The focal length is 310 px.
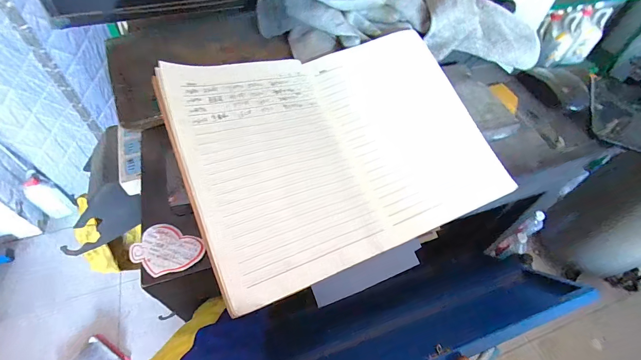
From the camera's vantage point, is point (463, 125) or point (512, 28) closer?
point (463, 125)

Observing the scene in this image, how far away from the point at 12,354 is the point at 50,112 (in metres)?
1.022

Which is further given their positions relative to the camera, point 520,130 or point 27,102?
point 27,102

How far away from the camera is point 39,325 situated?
4.514 ft

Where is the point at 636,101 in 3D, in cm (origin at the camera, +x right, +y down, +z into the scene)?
(157.0, -39.0, 155.2)

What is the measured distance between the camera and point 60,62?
3.365 ft

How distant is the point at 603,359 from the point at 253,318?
1.628m

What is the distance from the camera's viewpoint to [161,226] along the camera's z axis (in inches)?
12.87

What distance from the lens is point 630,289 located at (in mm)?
1413

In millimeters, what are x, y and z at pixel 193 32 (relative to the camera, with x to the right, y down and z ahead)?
(-172, -200, 423)

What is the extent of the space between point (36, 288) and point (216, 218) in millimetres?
1700

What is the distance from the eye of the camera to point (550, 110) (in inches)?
18.40

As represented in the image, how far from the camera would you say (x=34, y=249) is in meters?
1.443

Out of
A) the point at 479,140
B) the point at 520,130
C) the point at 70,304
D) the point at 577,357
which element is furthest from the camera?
the point at 70,304

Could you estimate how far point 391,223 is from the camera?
0.341 m

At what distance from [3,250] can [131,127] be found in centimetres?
161.9

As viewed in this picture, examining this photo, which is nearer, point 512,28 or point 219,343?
point 219,343

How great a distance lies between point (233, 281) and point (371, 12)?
0.379m

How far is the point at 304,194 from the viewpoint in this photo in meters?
0.317

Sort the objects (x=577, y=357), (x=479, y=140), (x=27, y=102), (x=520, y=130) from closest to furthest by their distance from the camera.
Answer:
(x=479, y=140), (x=520, y=130), (x=27, y=102), (x=577, y=357)

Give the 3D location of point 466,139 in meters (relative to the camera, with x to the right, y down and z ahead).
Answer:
(0.190, -0.053, 0.405)

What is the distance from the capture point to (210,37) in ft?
1.394

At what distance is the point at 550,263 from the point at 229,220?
6.101 feet
